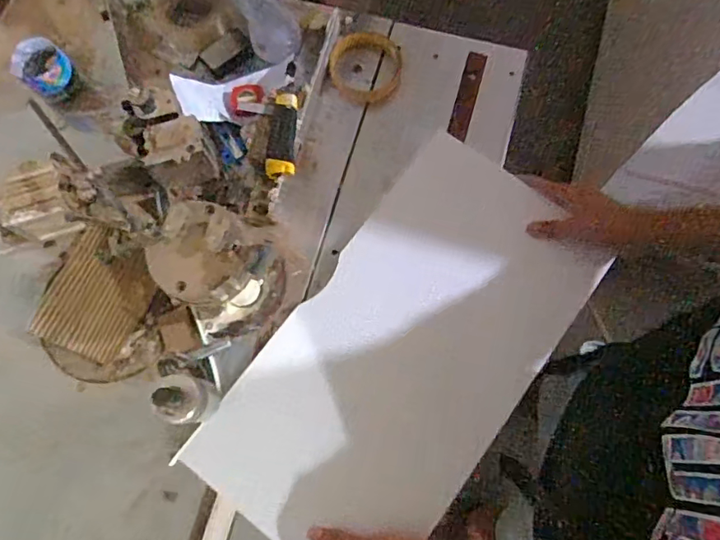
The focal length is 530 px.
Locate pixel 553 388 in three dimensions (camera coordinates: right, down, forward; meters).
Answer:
(0.246, 0.150, 0.672)

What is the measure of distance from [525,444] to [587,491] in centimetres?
8.4

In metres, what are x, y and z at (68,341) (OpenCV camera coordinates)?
(-0.387, 0.095, 0.702)

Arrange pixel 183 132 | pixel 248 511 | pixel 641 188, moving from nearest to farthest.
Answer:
pixel 248 511
pixel 183 132
pixel 641 188

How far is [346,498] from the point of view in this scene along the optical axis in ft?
2.126

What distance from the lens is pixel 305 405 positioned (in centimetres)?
66.3

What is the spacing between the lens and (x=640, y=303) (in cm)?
65.9

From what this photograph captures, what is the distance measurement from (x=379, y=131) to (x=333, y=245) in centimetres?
19.4

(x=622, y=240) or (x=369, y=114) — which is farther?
(x=369, y=114)

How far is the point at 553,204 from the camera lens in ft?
2.461

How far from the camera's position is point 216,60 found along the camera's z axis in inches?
32.78

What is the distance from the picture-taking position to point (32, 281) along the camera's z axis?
0.765m

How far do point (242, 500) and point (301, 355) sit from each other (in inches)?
7.21

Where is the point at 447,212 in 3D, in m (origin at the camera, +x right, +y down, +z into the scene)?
(0.122, -0.080, 0.738)

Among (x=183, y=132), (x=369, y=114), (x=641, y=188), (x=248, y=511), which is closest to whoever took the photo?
(x=248, y=511)

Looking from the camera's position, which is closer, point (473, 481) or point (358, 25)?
point (473, 481)

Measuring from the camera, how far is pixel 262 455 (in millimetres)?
641

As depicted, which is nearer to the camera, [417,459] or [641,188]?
[417,459]

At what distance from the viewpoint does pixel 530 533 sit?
60.9 cm

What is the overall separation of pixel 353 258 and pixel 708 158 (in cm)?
81.0

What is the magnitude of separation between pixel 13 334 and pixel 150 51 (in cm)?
48.1

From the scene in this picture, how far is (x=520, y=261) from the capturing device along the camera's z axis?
0.713m

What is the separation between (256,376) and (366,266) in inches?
7.73
